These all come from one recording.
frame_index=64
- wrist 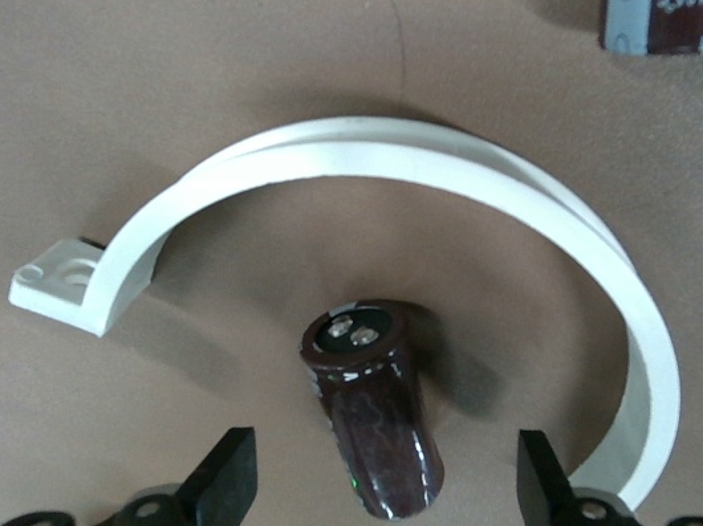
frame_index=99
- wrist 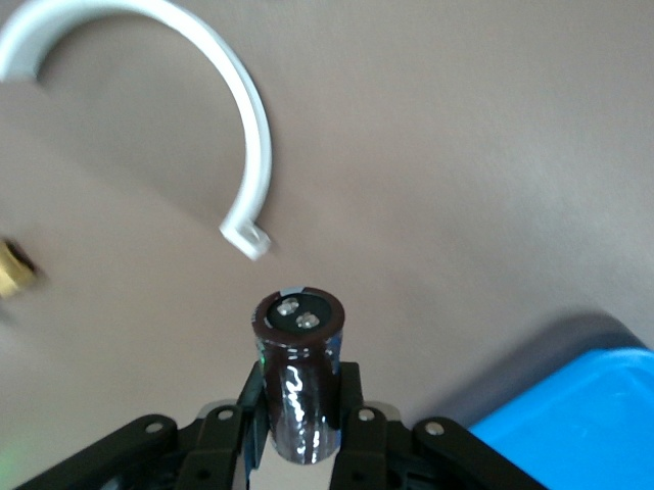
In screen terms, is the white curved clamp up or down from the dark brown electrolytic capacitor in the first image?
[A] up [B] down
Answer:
A
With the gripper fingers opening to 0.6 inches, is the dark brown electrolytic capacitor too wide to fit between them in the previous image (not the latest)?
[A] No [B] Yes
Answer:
B
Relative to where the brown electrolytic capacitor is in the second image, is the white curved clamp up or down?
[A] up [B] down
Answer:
A
